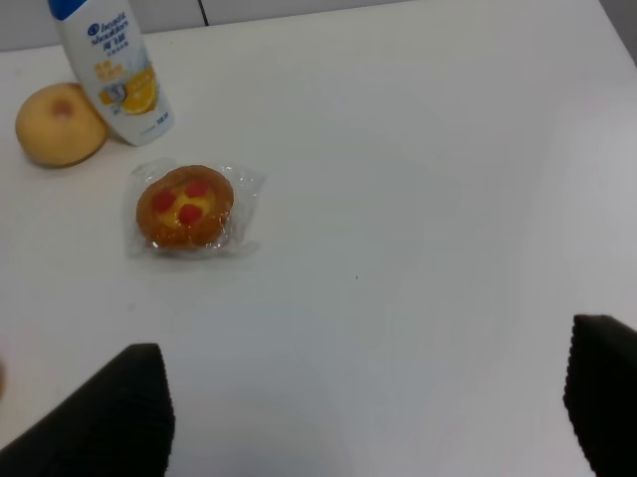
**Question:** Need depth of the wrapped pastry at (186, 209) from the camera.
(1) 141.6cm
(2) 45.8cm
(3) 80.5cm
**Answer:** (2) 45.8cm

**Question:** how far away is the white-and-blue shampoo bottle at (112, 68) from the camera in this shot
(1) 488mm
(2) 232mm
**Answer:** (1) 488mm

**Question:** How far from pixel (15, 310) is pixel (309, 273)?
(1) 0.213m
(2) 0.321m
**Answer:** (1) 0.213m

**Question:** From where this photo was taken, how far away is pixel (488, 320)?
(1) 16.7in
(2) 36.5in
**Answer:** (1) 16.7in

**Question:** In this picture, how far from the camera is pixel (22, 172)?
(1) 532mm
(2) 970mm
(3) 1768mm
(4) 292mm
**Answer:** (1) 532mm

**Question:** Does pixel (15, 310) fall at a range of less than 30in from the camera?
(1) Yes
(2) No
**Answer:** (1) Yes

